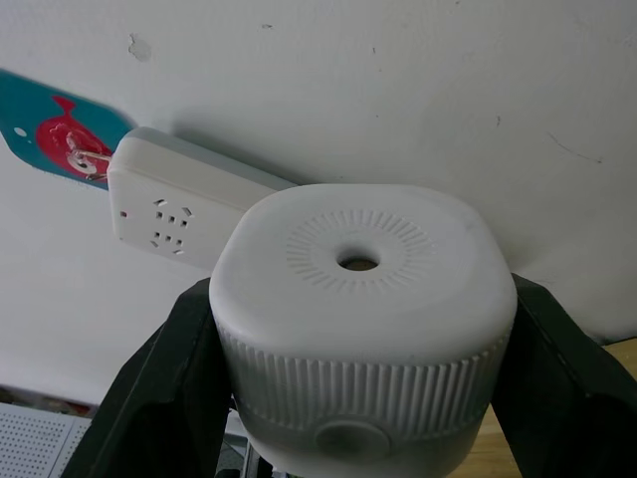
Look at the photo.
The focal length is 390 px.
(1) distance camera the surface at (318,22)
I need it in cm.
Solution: approx. 13.8 centimetres
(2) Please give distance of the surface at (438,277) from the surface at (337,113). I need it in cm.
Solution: approx. 11.7 centimetres
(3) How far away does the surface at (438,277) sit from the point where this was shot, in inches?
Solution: approx. 2.7 inches
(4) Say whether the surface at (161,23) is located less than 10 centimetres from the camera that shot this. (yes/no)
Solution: no
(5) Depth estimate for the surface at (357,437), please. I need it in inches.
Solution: approx. 2.7 inches
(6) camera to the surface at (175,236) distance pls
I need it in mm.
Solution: approx. 208 millimetres
